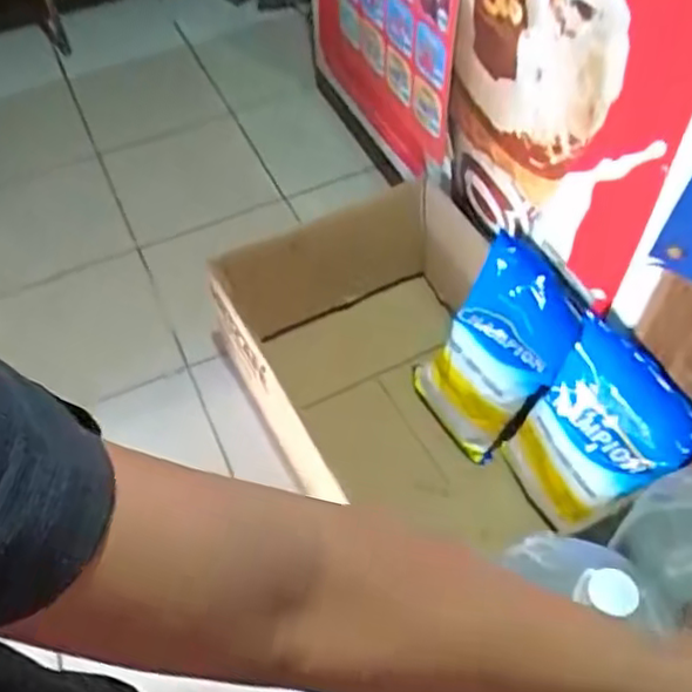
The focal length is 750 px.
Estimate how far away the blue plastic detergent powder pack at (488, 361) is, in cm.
107.5
